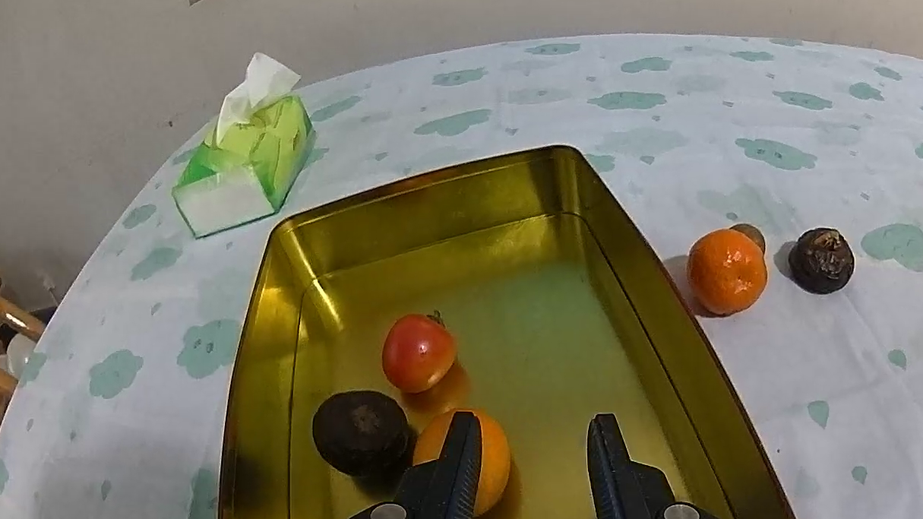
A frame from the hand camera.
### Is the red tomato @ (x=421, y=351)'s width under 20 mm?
No

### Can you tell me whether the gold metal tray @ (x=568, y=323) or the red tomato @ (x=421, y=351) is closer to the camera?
Of the gold metal tray @ (x=568, y=323) and the red tomato @ (x=421, y=351), the one in front from the camera's view is the red tomato.

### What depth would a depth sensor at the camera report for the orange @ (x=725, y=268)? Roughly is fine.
In camera coordinates, the orange @ (x=725, y=268) has a depth of 198 mm.

